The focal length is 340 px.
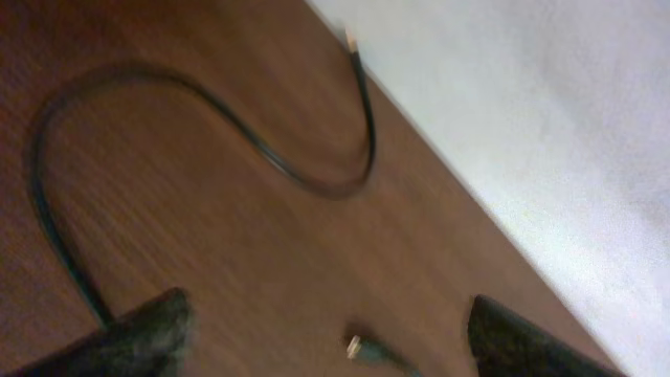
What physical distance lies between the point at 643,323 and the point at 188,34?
0.481 metres

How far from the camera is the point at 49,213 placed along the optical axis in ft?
0.626

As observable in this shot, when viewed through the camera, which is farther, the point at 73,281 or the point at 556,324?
the point at 556,324

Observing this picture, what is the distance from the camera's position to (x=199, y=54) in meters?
0.248

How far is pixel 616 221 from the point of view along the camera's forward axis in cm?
26.9

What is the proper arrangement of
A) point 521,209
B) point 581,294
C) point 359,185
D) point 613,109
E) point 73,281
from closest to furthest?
point 73,281 < point 613,109 < point 359,185 < point 521,209 < point 581,294

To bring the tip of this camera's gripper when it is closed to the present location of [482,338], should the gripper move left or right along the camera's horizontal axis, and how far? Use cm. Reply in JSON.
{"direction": "right", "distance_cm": 4.0}

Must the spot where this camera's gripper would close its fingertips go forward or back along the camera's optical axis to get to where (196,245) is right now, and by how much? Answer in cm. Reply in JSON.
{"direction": "forward", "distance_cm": 12.6}

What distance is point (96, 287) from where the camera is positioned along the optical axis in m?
0.193

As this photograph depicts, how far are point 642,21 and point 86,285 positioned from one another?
1.103ft

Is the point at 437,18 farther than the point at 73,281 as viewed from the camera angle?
Yes

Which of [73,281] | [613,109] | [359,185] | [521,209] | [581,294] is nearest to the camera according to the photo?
[73,281]

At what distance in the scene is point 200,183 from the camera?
9.06 inches

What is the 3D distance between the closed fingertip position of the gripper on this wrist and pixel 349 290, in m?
0.172

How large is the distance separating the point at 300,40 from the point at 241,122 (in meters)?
0.096

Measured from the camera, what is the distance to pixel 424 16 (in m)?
0.250

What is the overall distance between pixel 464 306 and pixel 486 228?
81 mm

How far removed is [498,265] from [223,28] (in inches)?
12.89

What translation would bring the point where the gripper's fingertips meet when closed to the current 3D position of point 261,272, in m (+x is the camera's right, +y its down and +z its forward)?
(-0.051, 0.024, 0.140)

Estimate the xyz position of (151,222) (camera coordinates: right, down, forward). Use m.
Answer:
(-0.116, 0.021, 0.213)

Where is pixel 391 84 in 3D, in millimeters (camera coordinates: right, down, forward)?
(51, -97, 313)

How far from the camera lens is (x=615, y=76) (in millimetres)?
204

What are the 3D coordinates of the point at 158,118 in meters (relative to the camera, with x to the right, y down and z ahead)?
(-0.119, -0.047, 0.227)

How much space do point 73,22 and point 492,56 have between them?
281 millimetres

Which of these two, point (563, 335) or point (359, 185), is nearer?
point (359, 185)

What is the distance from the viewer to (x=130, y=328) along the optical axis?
0.068m

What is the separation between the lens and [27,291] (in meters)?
0.180
